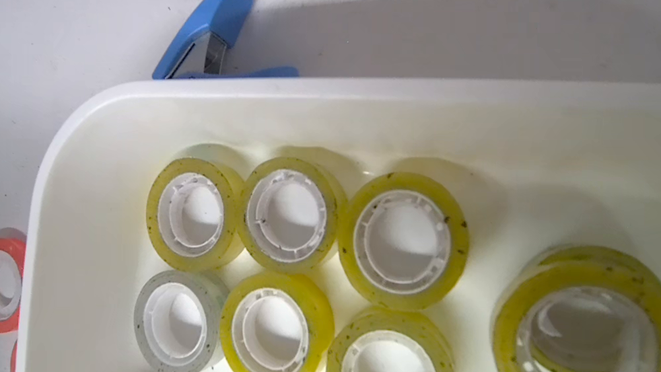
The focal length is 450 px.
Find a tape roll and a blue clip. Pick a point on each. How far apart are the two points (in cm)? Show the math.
Tape roll: pixel (275, 317), depth ≈ 20.6 cm
Blue clip: pixel (192, 59), depth ≈ 20.6 cm
Gap in the image plane ≈ 11.8 cm
Depth gap = 20.6 − 20.6 = 0.0 cm
Distance = √(gap in the image plane² + depth gap²) = √(11.8² + 0.0²) = 11.8 cm
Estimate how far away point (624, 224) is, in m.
0.16
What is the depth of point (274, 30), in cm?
20.9
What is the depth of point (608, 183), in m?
0.16
